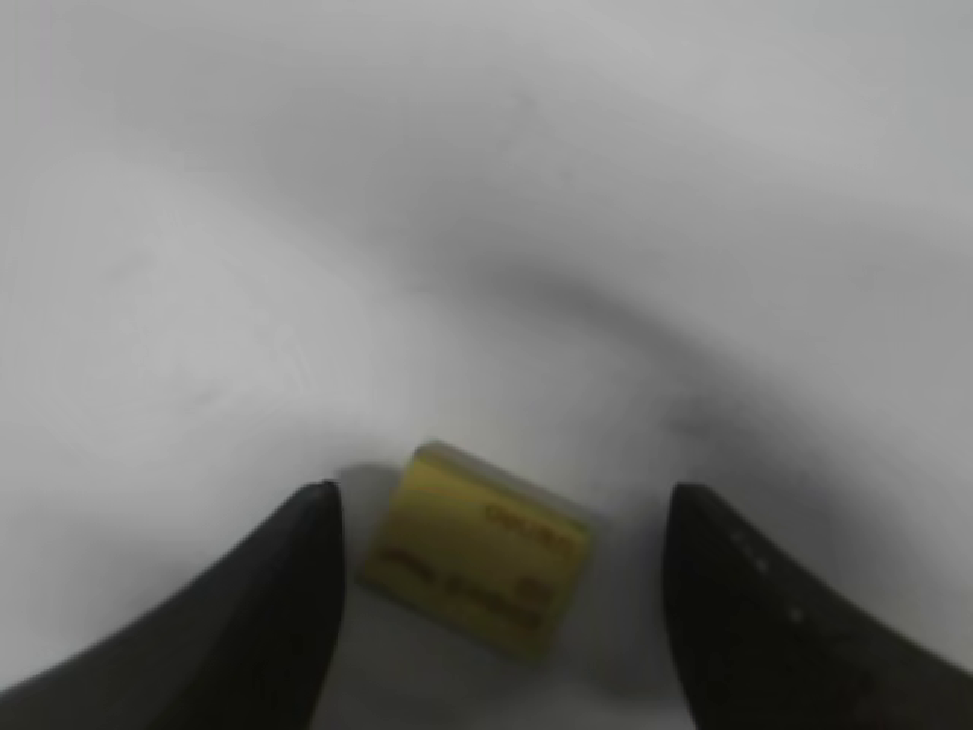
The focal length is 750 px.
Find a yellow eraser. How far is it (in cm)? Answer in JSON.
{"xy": [472, 551], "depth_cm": 12.0}
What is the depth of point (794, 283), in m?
0.132
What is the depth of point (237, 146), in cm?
13.1
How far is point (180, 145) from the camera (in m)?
0.131
